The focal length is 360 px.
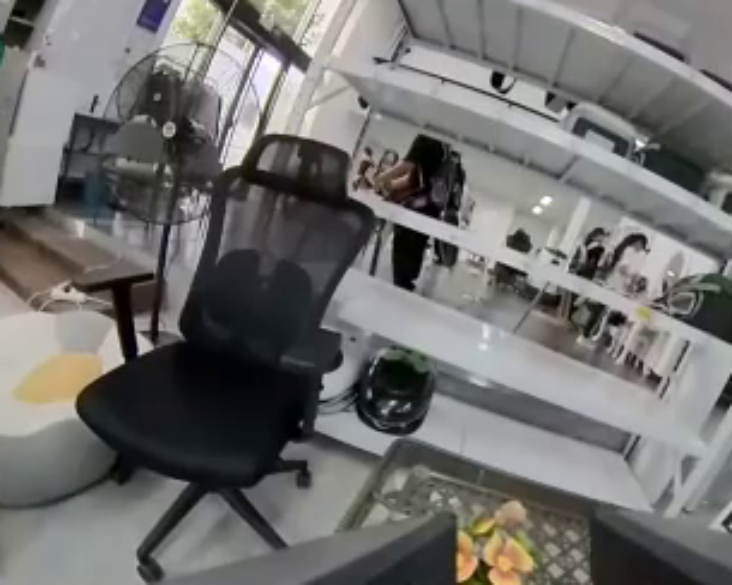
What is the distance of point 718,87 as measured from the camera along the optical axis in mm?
759

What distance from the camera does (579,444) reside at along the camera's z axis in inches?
62.67

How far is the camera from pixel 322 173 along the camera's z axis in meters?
1.138

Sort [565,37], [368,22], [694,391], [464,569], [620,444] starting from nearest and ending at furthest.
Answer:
[464,569] < [565,37] < [694,391] < [620,444] < [368,22]

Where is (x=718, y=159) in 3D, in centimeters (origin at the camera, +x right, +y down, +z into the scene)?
(157.3, -72.8, 113.3)

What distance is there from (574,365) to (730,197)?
1.046 m

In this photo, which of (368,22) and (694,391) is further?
(368,22)

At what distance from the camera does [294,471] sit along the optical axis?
126.7cm

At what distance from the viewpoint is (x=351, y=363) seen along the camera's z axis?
1554mm

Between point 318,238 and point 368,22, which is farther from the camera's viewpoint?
point 368,22

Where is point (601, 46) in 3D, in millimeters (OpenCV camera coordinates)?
(731, -918, 982)

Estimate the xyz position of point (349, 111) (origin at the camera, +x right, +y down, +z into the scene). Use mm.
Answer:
(-442, -3210, 6498)

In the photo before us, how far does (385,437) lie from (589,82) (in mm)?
1746

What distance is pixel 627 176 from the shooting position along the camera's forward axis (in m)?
0.925

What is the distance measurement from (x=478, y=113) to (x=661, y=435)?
53.48 inches

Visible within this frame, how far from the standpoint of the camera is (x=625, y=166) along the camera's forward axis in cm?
92.2

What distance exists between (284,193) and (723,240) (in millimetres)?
1650

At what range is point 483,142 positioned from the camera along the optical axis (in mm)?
1561

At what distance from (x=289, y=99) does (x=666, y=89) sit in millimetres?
6168

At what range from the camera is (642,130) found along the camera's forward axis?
53.55 inches

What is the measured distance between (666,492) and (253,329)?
6.568ft

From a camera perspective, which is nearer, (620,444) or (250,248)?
(250,248)

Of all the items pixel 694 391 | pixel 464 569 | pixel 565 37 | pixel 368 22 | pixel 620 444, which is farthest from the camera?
pixel 368 22
